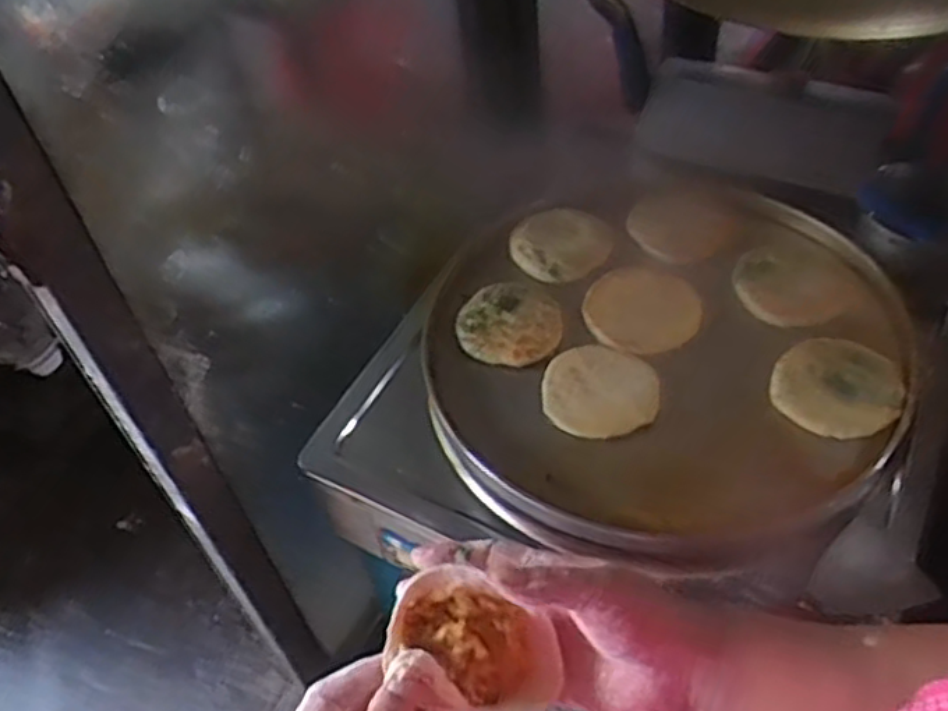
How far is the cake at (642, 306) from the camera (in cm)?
102.6
